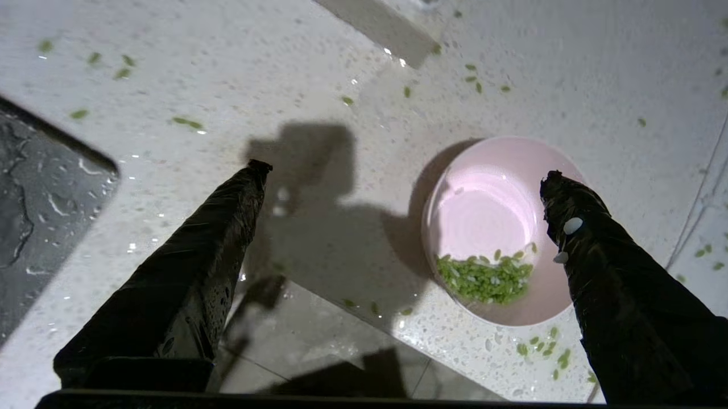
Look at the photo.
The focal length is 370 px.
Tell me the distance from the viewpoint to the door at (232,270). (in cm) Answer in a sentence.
I can't answer that: there isn't a door in the photo.

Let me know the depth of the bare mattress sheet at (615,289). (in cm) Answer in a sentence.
No bare mattress sheet in view, so I can't say.

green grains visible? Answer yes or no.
yes

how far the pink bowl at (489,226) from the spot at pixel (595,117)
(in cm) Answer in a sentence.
A string stretched from the pink bowl at (489,226) to the spot at pixel (595,117) would measure 15.5 cm.

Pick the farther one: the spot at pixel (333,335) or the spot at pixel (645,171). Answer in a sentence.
For the spot at pixel (333,335) versus the spot at pixel (645,171), the deeper object is the spot at pixel (645,171).

